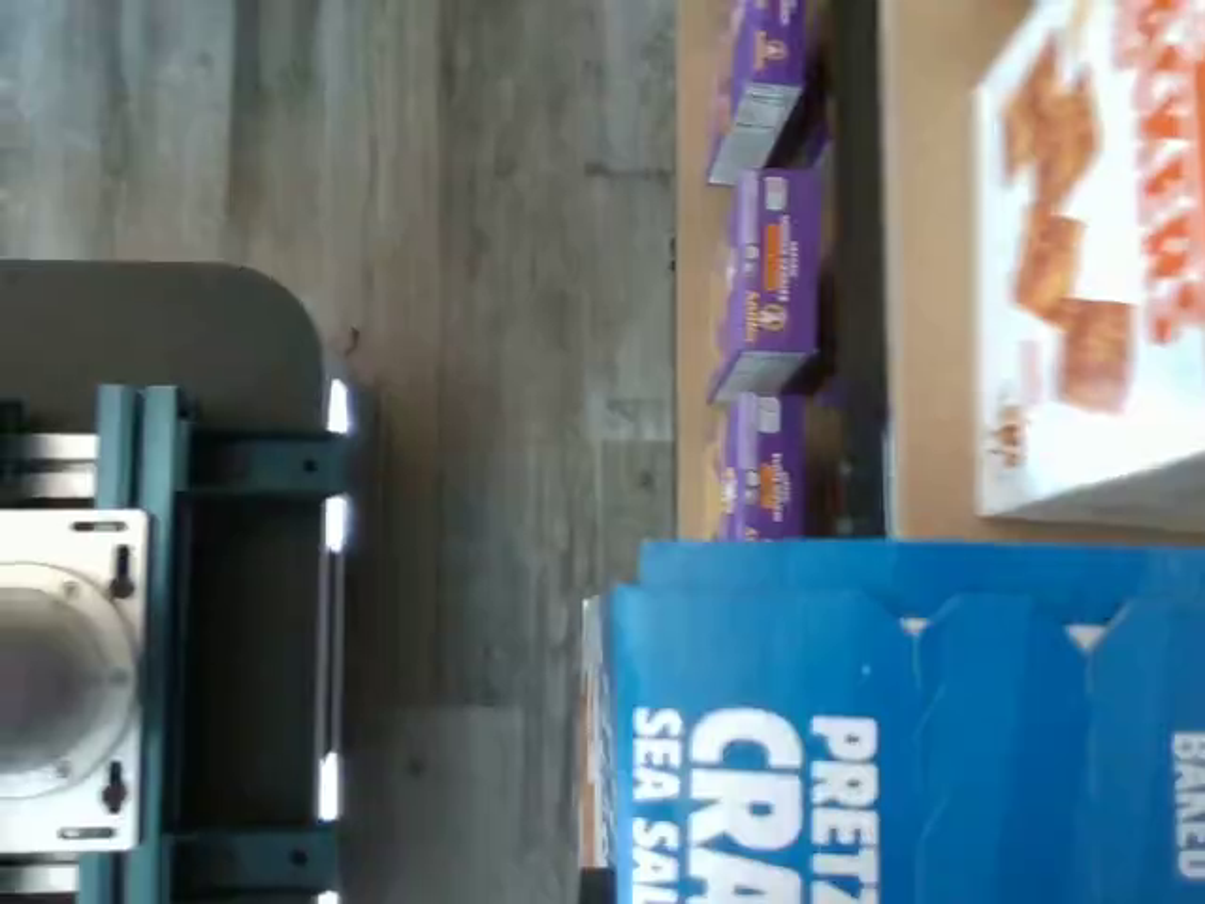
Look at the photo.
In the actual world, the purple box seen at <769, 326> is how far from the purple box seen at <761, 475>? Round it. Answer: The direct distance between the purple box seen at <769, 326> and the purple box seen at <761, 475> works out to 11 centimetres.
